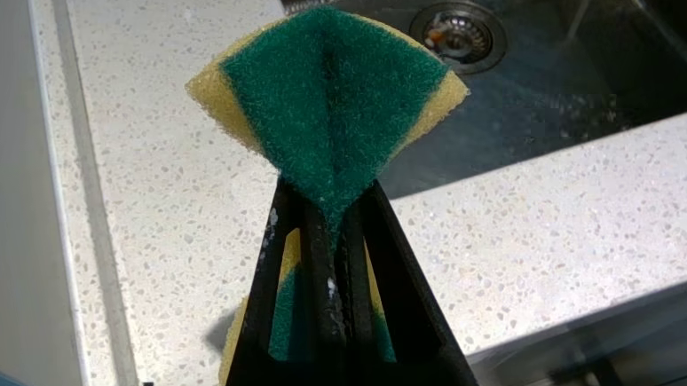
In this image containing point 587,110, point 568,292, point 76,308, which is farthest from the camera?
point 587,110

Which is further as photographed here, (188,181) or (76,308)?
(188,181)

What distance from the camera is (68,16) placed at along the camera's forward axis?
0.40 m

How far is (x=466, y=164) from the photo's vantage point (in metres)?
0.58

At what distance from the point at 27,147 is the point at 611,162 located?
334mm

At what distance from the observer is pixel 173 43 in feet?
1.31

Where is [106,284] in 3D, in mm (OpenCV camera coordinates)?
(-121, 46, 282)

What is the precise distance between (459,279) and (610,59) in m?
0.43

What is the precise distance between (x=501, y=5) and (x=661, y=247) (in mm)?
414

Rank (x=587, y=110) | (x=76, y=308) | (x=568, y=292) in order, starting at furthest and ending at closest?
(x=587, y=110), (x=568, y=292), (x=76, y=308)

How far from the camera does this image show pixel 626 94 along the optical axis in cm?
63.1

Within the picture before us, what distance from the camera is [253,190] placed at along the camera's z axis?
0.35m

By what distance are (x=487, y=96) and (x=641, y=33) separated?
0.19m

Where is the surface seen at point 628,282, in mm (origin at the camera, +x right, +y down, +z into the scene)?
(156, 50, 339)

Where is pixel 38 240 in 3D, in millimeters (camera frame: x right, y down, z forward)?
(-138, 22, 247)

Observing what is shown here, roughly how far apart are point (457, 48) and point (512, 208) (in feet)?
1.10

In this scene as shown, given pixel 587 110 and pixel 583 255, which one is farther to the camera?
pixel 587 110

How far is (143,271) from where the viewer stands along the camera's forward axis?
1.045ft

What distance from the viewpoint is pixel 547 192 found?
14.25 inches

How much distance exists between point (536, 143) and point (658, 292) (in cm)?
27.4

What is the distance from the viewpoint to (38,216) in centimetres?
25.6

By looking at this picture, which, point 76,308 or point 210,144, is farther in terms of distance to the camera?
point 210,144

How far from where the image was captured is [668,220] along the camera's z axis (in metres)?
0.36
